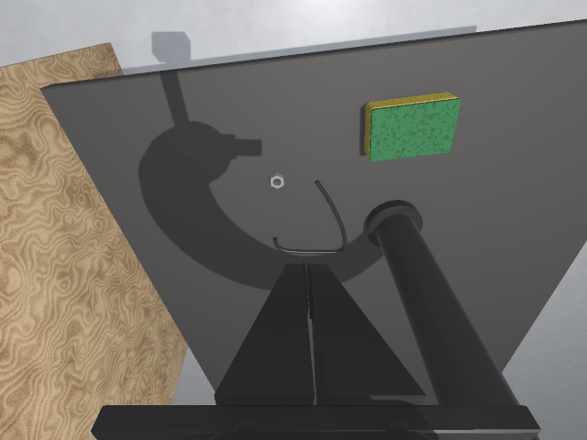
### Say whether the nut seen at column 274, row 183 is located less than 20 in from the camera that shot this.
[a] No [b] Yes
[b]

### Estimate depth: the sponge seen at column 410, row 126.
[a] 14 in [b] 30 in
[a]

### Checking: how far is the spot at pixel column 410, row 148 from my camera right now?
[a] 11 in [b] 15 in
[b]

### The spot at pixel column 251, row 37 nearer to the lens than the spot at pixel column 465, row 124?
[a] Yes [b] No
[b]

